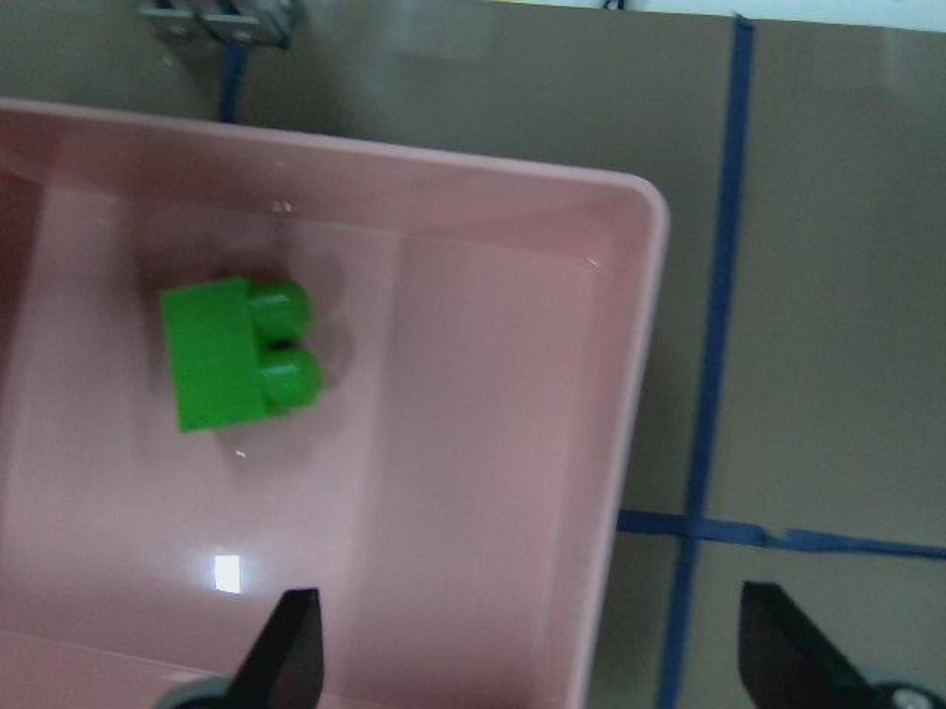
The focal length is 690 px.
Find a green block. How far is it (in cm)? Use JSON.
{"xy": [238, 372], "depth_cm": 29.3}
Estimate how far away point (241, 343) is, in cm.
29.4
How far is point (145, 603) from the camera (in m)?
0.329
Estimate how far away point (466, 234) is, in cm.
30.8
